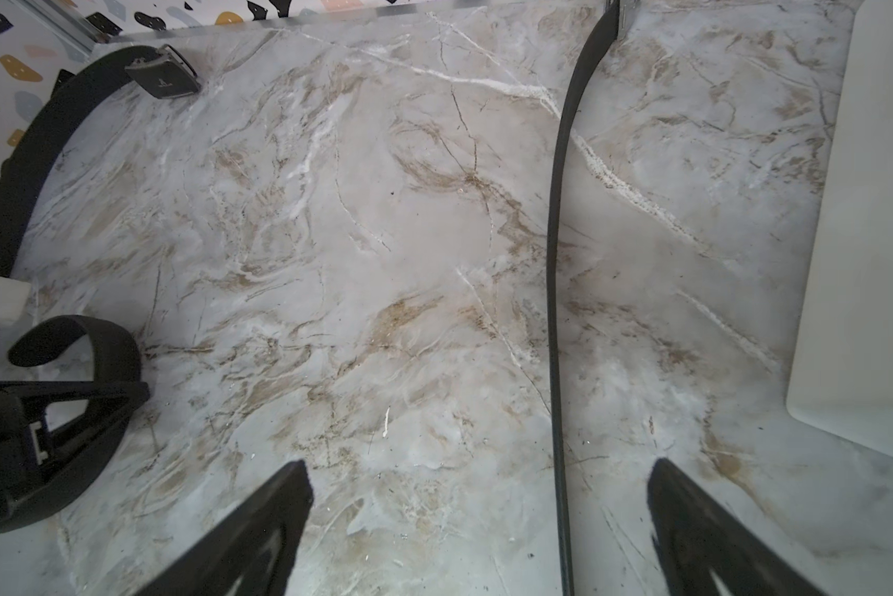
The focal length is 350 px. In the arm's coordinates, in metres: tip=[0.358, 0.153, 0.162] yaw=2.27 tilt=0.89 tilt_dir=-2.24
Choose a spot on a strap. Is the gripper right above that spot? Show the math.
Strap: at (599, 41)
Where the gripper would land: (534, 458)
Gap right in the picture ≈ 0.074 m
Gap up in the picture ≈ 0.305 m
Picture right, in the arm's axes = (cos(yaw), sin(yaw)) = (cos(2.27), sin(2.27)) = (-0.644, 0.765)
Picture up, in the arm's axes = (-sin(yaw), cos(yaw)) = (-0.765, -0.644)
Move = gap right × picture right + gap up × picture up = 0.074 × (-0.644, 0.765) + 0.305 × (-0.765, -0.644) = (-0.281, -0.140) m
Goal = tip + move = (0.358, 0.153) + (-0.281, -0.140) = (0.077, 0.013) m
Length of the move = √((-0.281)² + (-0.140)²) = 0.314 m
Lined up (within 0.02 m)? 0.314 ≥ 0.02, so no
